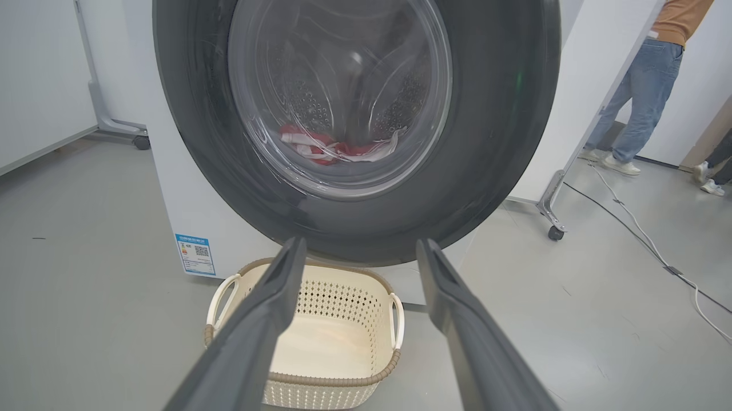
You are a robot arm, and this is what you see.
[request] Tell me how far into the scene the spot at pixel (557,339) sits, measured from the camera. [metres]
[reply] ~0.698 metres
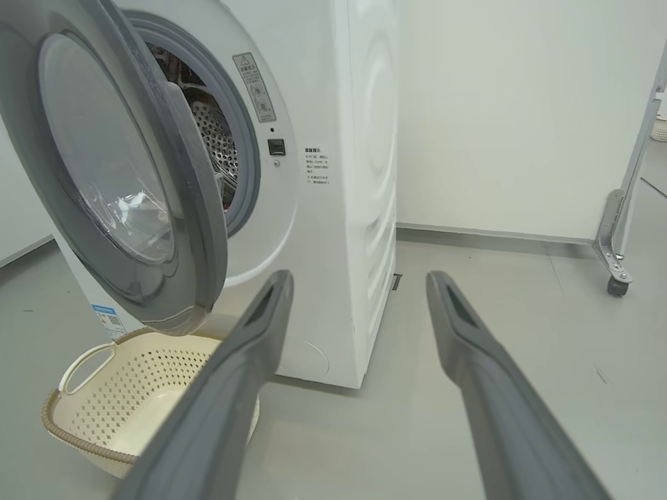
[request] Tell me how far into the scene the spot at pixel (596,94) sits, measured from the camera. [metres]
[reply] ~0.787 metres
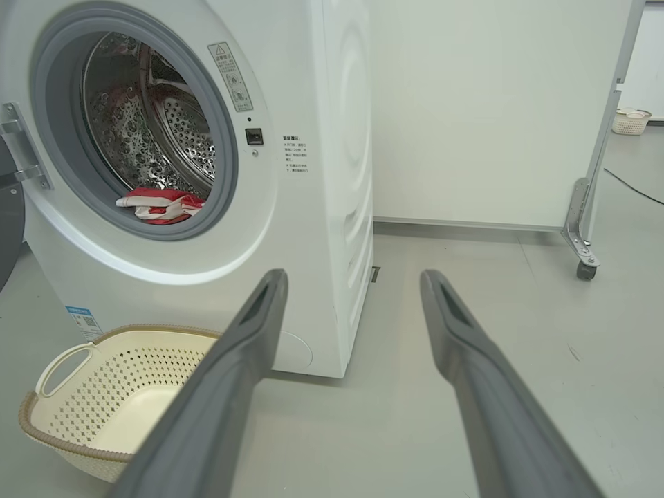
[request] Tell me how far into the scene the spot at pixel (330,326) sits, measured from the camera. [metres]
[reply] ~0.573 metres
